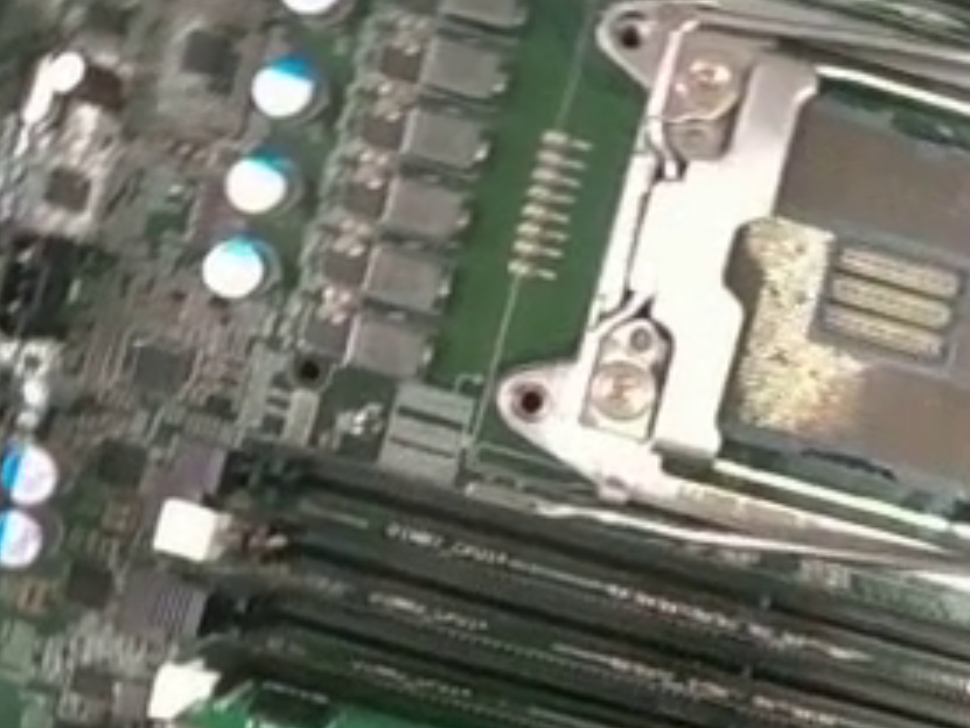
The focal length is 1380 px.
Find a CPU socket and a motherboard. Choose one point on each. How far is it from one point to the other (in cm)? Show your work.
CPU socket: at (894, 302), depth ≈ 20.1 cm
Motherboard: at (614, 204), depth ≈ 20.3 cm
Offset across the image ≈ 4.3 cm
Depth offset = 20.3 - 20.1 = 0.2 cm
Distance = √(offset across the image² + depth offset²) = √(4.3² + 0.2²) = 4.3 cm
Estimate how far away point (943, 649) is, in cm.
20.4
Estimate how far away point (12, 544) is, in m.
0.194
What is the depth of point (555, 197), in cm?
20.3
